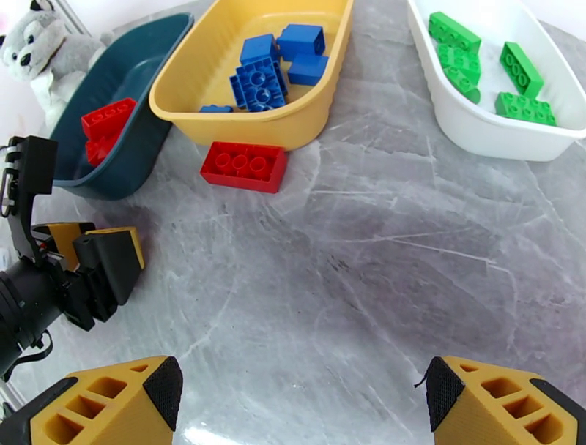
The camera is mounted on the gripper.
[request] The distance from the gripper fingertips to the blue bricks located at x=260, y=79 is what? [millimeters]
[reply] 233 mm
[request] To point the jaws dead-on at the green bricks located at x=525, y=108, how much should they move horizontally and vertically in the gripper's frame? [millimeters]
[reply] 202 mm right, then 84 mm up
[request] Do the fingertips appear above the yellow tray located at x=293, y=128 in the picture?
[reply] no
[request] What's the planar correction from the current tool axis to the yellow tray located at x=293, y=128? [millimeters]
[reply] 8 mm left, then 47 mm up
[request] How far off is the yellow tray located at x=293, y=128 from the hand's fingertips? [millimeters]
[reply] 173 mm
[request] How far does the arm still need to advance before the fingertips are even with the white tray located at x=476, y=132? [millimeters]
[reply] 144 mm
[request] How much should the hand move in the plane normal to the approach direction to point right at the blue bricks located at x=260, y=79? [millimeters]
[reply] 37 mm left, then 83 mm up
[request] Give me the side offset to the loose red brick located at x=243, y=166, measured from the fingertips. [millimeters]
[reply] 47 mm left
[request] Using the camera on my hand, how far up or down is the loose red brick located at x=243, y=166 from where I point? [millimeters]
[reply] 16 mm up
